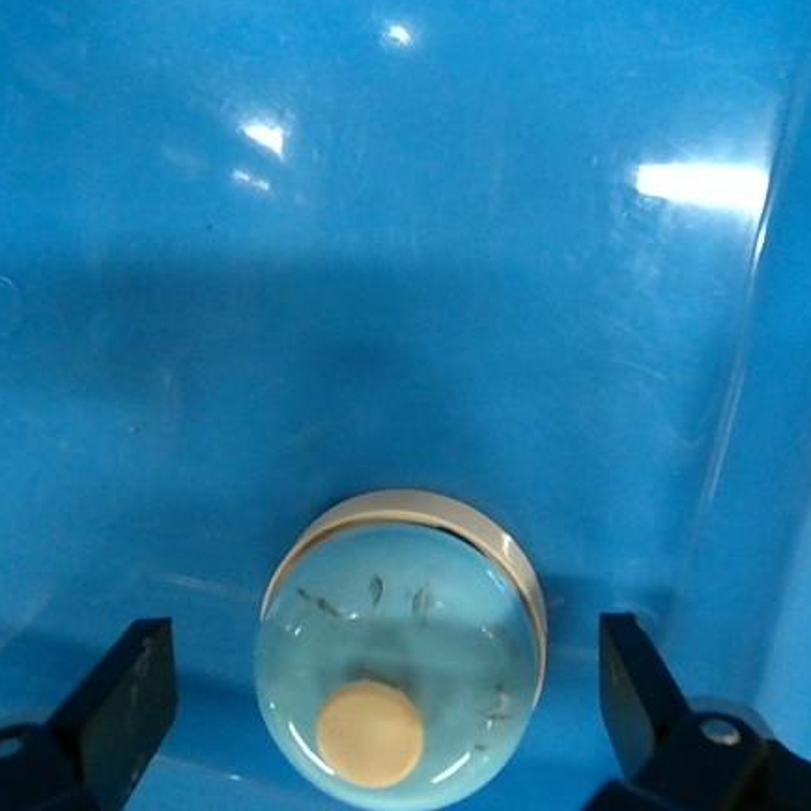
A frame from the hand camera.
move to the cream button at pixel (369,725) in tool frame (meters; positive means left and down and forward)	0.001, 0.001, -0.035
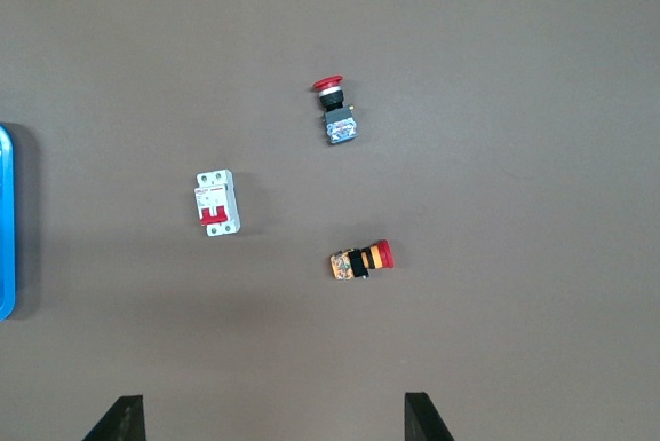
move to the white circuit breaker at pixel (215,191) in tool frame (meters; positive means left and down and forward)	0.088, -0.074, 0.363
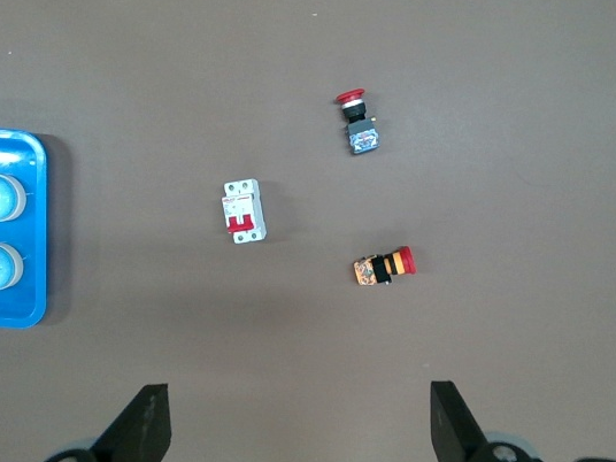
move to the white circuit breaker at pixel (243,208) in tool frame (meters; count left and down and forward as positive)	0.089, -0.040, 0.380
